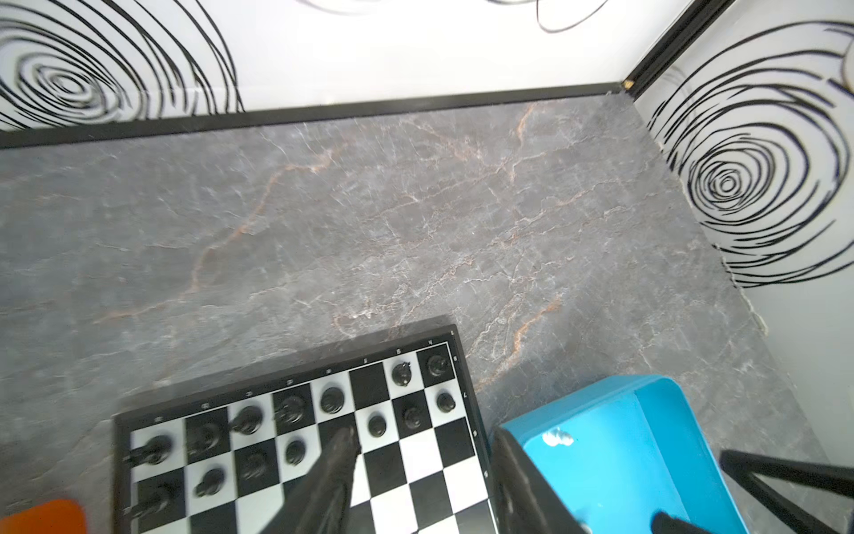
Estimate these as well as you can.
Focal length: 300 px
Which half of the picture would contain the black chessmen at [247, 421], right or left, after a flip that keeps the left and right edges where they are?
left
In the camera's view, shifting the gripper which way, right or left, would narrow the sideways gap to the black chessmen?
left
